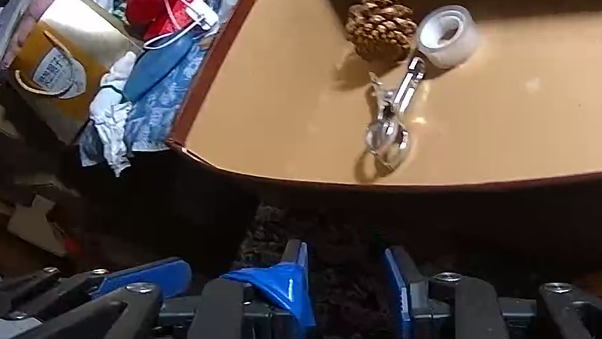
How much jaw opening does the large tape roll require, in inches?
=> 1.6 inches
